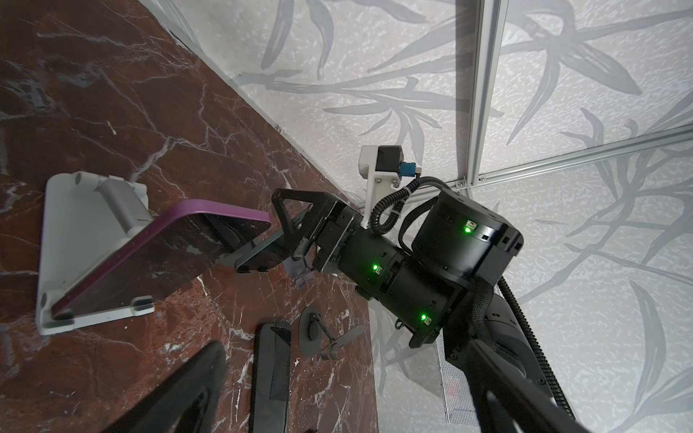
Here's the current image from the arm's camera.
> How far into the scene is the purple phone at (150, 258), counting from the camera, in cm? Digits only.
14.4
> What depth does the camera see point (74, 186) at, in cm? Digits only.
19.1
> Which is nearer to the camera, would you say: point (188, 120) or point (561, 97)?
point (188, 120)
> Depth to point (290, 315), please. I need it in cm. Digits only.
41.9
